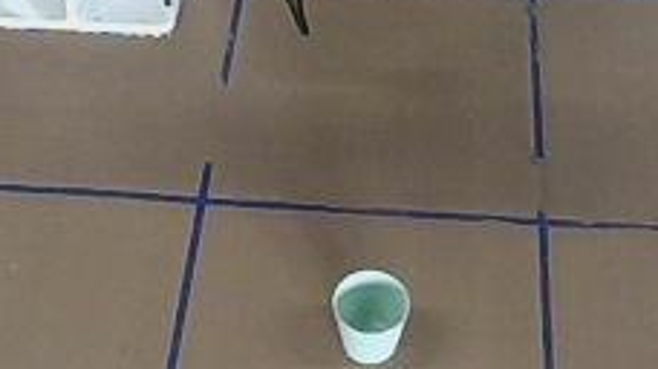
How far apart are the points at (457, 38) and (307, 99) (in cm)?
22.2
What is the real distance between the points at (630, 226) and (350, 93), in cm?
38.3
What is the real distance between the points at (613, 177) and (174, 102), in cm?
54.9
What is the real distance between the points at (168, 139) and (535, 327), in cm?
49.9
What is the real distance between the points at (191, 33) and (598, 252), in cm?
60.2
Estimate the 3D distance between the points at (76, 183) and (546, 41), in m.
0.632
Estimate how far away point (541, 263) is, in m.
1.208
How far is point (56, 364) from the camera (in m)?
1.125
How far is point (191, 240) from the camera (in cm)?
122.2
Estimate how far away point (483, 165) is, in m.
1.290
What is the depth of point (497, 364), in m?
1.128
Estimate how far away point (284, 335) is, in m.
1.147
